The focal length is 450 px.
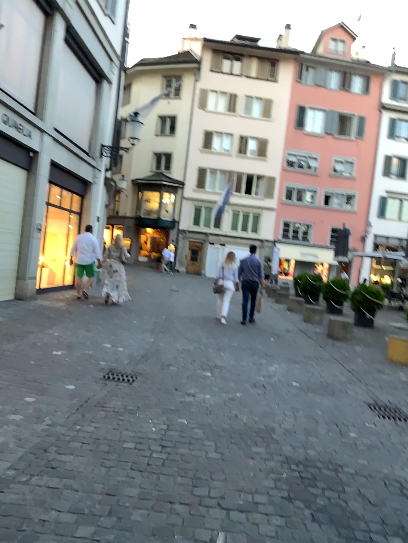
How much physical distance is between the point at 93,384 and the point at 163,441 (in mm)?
1482

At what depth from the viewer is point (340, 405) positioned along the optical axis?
4859mm

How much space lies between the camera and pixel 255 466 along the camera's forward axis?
9.93ft

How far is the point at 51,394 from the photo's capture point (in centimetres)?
406

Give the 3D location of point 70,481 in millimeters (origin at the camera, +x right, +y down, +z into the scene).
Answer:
(-767, 1247, 2598)

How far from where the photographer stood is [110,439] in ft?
10.6

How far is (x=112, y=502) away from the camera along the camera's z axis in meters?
2.43

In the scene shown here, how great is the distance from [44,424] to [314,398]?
287cm

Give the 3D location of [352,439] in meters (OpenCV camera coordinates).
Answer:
(1.28, 1.49, 3.86)

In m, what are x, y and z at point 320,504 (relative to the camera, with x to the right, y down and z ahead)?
(0.69, 1.40, 2.64)

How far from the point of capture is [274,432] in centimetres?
372

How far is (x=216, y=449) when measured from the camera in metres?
3.23

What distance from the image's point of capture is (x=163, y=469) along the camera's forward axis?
9.36ft

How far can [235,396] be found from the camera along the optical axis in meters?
4.59
